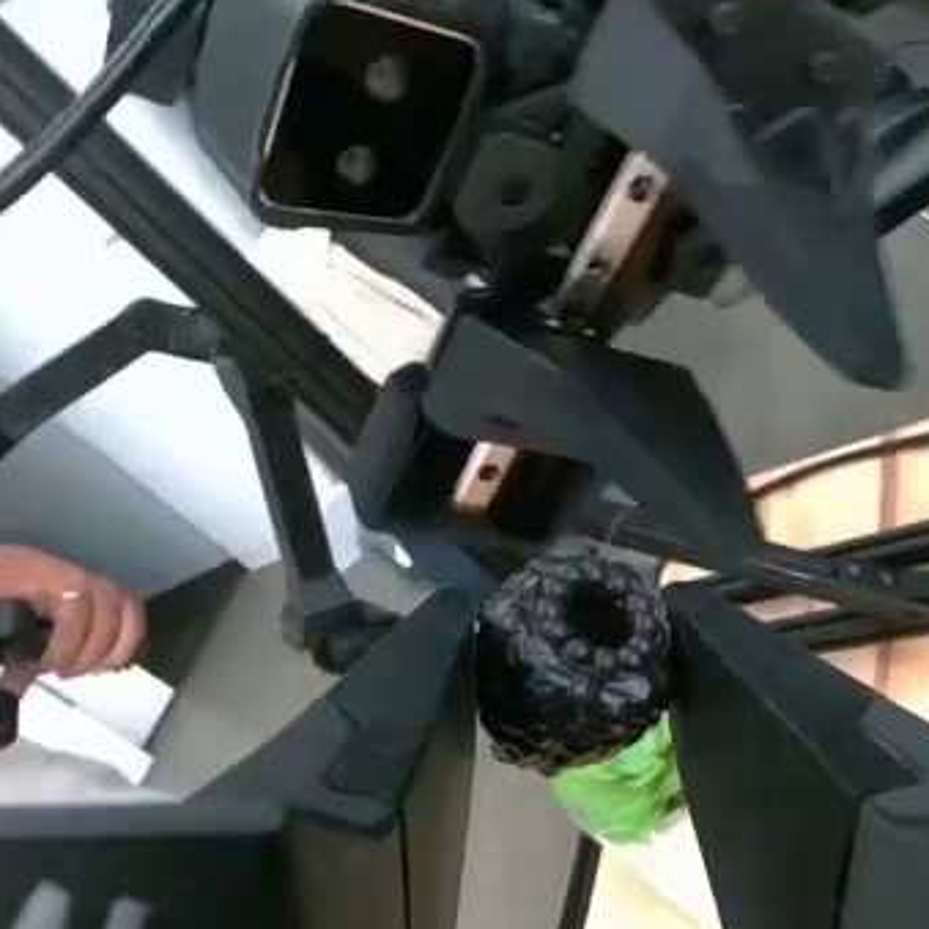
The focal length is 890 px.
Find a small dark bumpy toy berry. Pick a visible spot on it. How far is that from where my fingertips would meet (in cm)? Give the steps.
Where the fingertips would meet: pixel (582, 621), depth ≈ 10.9 cm
Small dark bumpy toy berry: pixel (574, 631), depth ≈ 9.6 cm
Forward = object depth - fingertip depth = 9.6 - 10.9 = -1.3 cm
Right of the fingertips ≈ -0.2 cm
Down from the fingertips ≈ -0.1 cm
Straight-line distance = sqrt(forward^2 + right^2 + down^2) = sqrt((-1.3)^2 + (-0.2)^2 + (-0.1)^2) = 1.3 cm
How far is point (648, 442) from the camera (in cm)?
17.6
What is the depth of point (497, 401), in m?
0.187
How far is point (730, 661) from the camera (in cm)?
8.1
